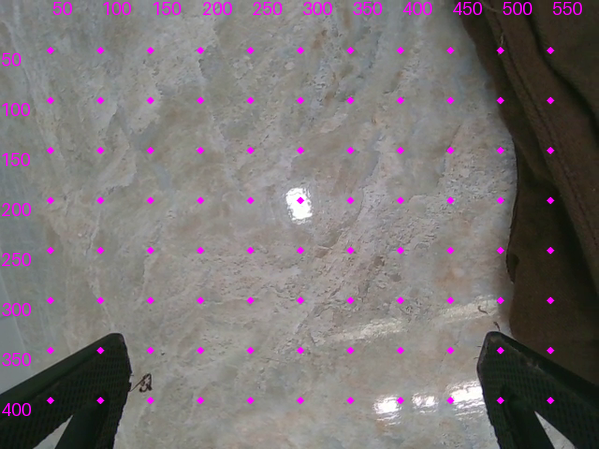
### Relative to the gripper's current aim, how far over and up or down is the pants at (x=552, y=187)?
Right 4.8 inches; up 0.4 inches

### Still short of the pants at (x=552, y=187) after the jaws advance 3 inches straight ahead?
Yep

